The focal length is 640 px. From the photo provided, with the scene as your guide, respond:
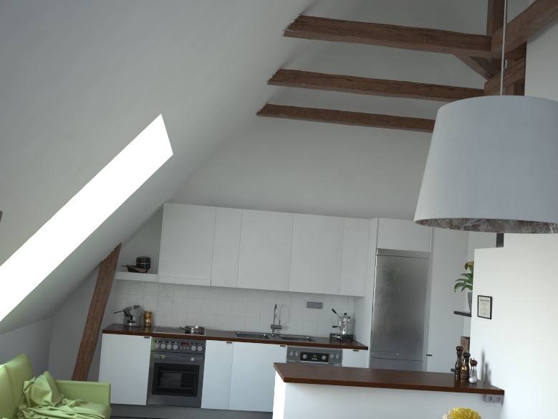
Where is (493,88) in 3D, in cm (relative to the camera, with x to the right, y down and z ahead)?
(184, -103, 551)

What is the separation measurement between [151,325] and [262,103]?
9.47ft

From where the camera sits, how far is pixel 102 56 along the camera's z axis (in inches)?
95.2

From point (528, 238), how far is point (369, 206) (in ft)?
11.2

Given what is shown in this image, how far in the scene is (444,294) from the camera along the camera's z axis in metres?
7.21

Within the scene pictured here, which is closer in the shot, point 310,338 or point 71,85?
point 71,85

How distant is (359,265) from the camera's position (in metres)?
7.42

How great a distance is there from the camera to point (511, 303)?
15.8ft

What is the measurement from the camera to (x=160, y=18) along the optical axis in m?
2.60

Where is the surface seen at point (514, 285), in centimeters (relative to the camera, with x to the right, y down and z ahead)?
(177, 57, 479)

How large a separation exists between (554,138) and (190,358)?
5048 millimetres

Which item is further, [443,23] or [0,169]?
[443,23]

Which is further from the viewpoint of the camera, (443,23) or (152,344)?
(443,23)

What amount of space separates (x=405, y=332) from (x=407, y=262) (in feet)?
2.57

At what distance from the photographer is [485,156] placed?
8.39 feet

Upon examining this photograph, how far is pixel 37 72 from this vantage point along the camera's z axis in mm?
2089

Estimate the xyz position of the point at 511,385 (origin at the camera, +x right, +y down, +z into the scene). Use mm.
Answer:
(1717, 1298, 4699)

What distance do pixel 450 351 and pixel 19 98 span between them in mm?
6090

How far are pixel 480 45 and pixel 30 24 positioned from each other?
3.98 meters

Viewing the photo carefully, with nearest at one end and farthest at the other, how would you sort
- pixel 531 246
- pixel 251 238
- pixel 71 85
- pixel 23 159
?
1. pixel 71 85
2. pixel 23 159
3. pixel 531 246
4. pixel 251 238

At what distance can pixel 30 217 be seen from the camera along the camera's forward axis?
11.0 ft

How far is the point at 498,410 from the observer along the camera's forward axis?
4834 mm

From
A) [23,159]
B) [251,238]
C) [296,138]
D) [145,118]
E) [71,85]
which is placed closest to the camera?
[71,85]
